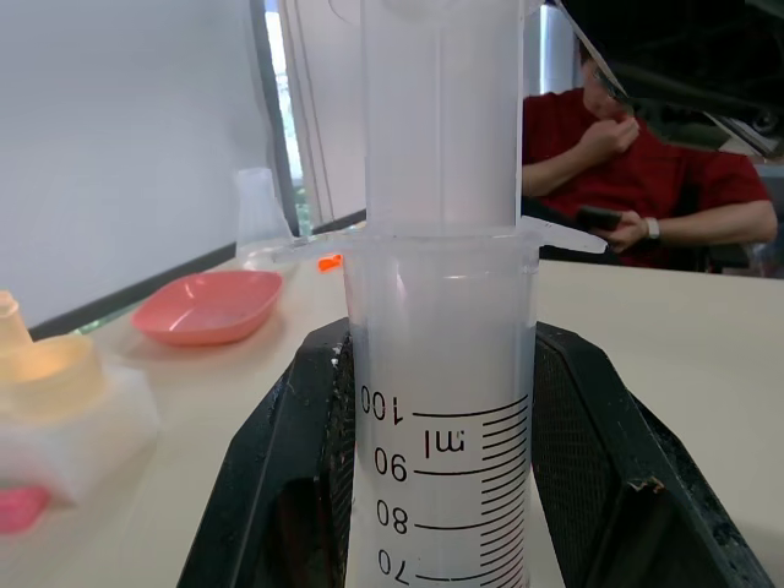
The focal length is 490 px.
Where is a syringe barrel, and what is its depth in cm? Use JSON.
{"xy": [442, 58], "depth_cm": 7.6}
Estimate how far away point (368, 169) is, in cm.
8.5
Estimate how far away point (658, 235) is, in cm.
107.3
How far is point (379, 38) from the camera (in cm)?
7.8
